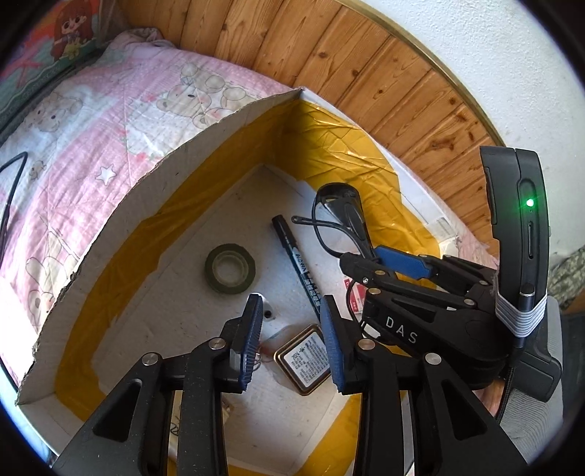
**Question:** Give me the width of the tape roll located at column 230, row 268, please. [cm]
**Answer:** 4.7 cm

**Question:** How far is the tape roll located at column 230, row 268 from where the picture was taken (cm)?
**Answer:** 20.3 cm

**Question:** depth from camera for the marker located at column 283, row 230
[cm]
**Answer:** 23.4 cm

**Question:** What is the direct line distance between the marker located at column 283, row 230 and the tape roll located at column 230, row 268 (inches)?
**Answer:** 2.7 in

